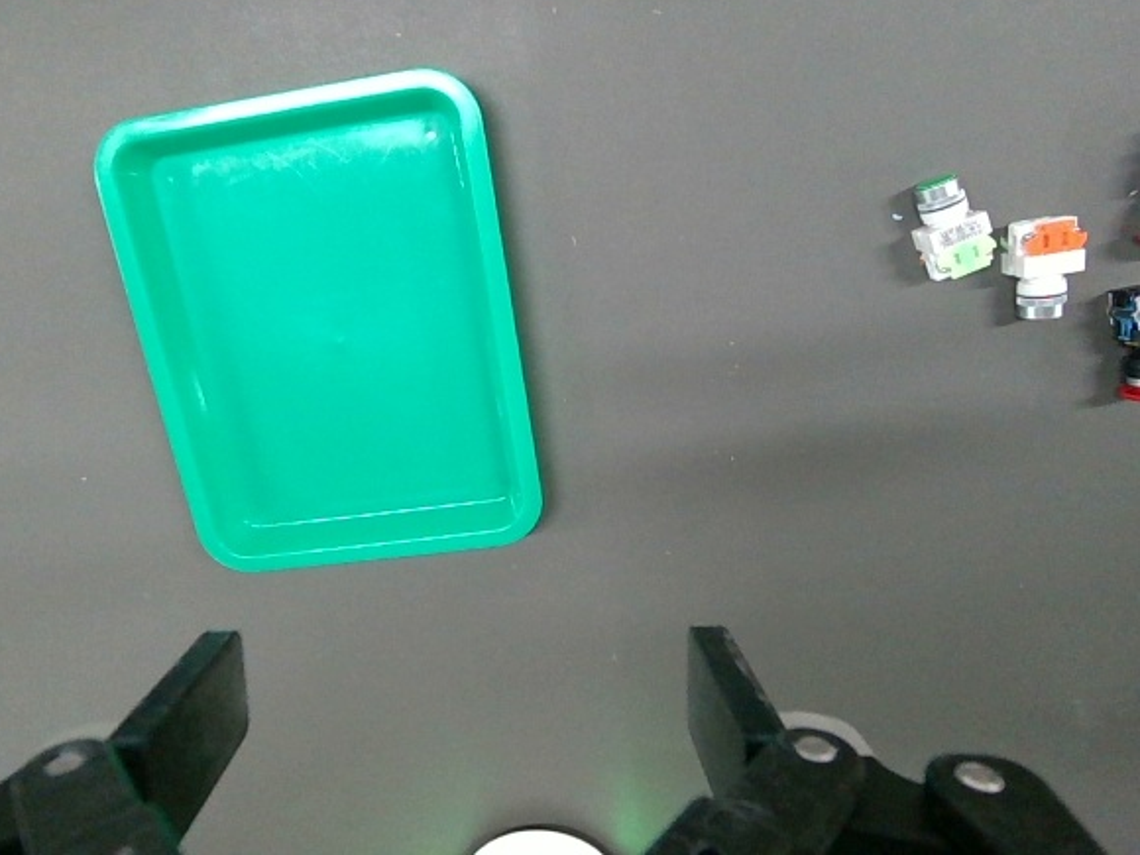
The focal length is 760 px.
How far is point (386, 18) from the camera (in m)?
0.494
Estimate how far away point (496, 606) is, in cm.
60.9
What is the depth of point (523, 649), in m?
0.619
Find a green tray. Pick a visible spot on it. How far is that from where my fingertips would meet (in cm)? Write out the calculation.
Where the fingertips would meet: pixel (469, 679), depth ≈ 16.4 cm
Green tray: pixel (307, 244), depth ≈ 53.9 cm
Forward = object depth - fingertip depth = 53.9 - 16.4 = 37.5 cm
Right of the fingertips ≈ -13.8 cm
Down from the fingertips ≈ -16.6 cm
Distance = sqrt(forward^2 + right^2 + down^2) = sqrt(37.5^2 + (-13.8)^2 + (-16.6)^2) = 43.3 cm
